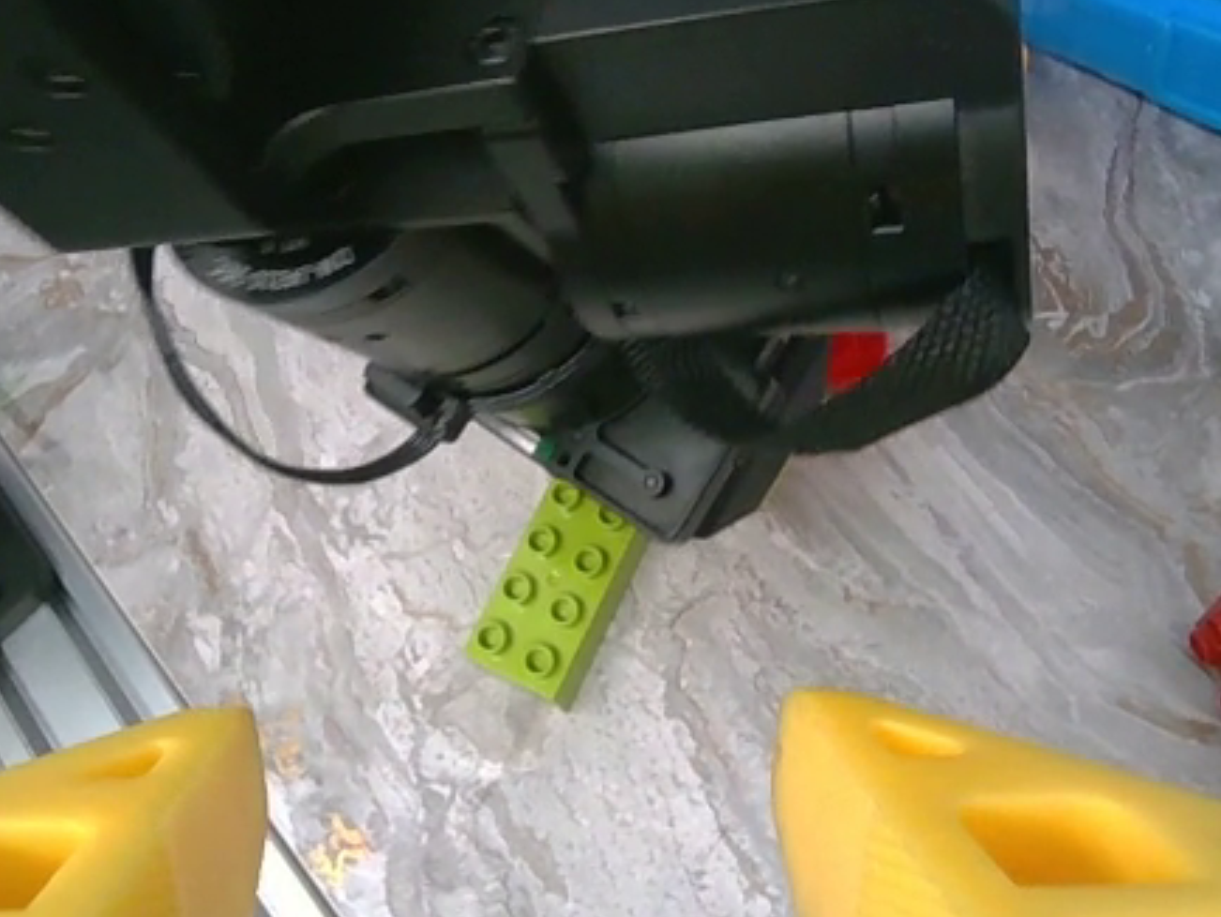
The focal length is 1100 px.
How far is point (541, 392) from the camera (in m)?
0.211
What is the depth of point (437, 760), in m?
0.328
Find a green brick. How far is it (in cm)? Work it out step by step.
Location: (547, 614)
Opposite edges: (506, 566), (609, 617)
Size in pixels = sqrt((609 - 506)^2 + (617 - 566)^2) = 115 px
Real size ≈ 3.4 cm
Distance = focal length * real size / size in pixels = 1100 * 3.4 / 115 = 32.5 cm
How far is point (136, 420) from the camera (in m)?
0.423
